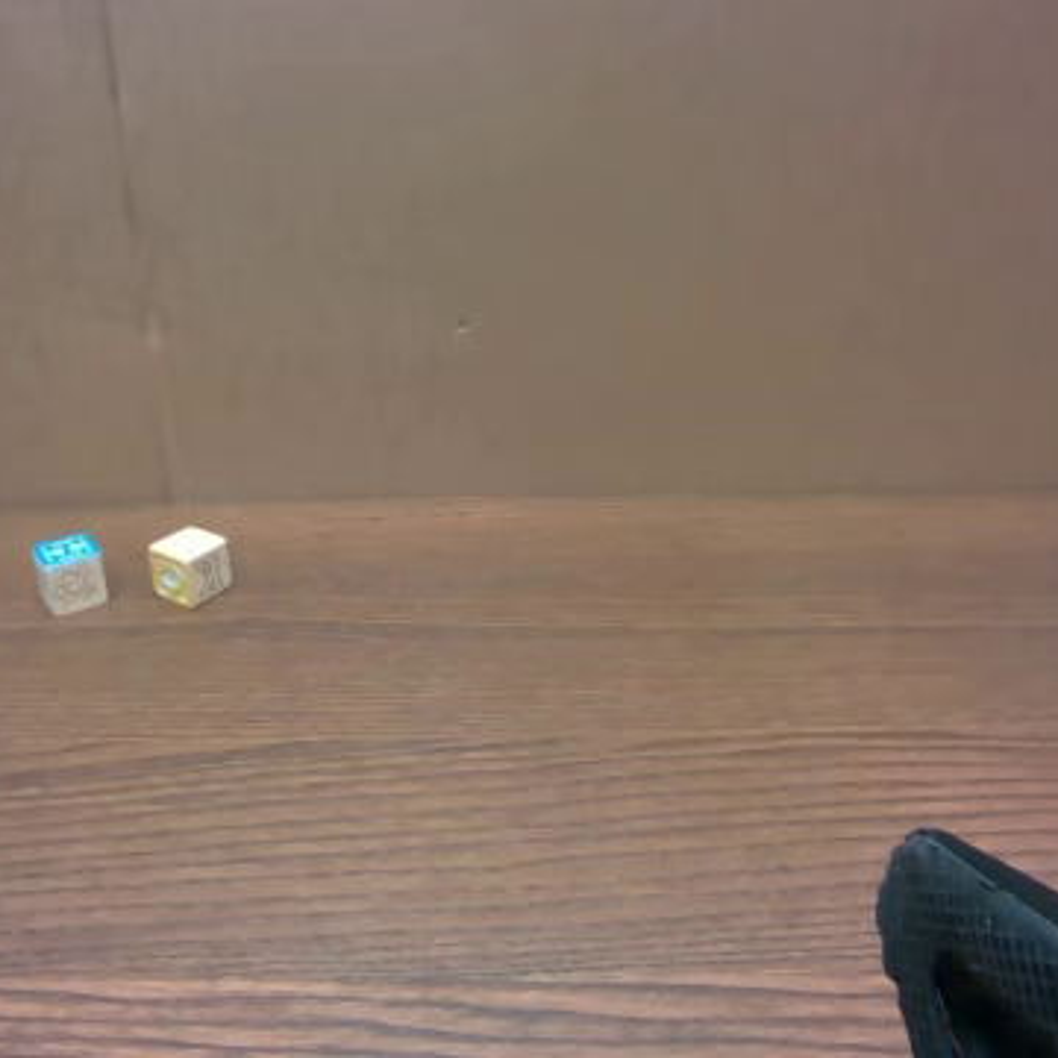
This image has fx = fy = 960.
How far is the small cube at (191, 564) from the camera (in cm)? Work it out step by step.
Real size ≈ 4.3 cm
Edges: (191, 527), (191, 606)
Size in pixels = 606 − 527 = 79 px
Distance from the camera = focal length × real size / size in pixels = 960 × 4.3 / 79 = 52.3 cm
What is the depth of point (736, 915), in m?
0.32
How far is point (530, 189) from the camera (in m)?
0.56
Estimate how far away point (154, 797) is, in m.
0.37
